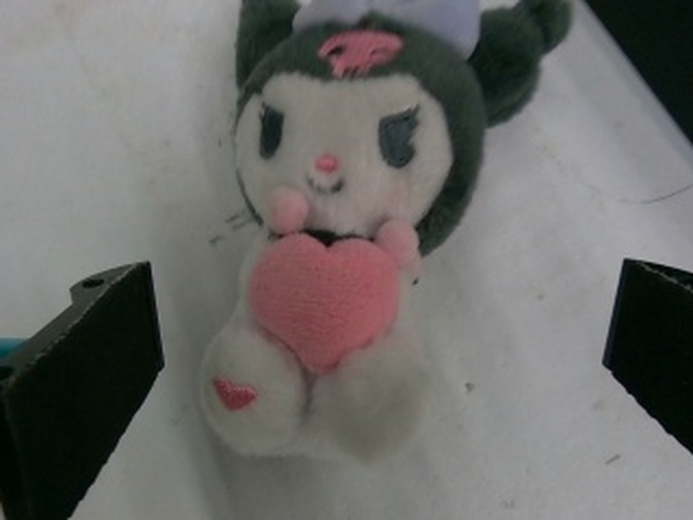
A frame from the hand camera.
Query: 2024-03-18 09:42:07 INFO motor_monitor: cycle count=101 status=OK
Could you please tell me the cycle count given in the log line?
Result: The cycle count is 101.
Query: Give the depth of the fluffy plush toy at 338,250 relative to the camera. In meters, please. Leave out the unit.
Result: 0.089
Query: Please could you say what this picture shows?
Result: The picture shows a plush character holding a pink heart on a marked white surface, between two open black gripper jaws.
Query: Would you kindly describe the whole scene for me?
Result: A soft toy with a dark hood, a white face and a pink heart held at its chest lies on a scuffed white surface. The black jaws of a gripper reach in from the left and right edges. A bit of teal shows at the left edge, and there is a dark area in the top right corner.
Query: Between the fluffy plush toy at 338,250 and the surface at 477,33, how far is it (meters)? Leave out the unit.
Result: 0.069
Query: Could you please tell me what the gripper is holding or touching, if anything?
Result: Nothing; the gripper is open.
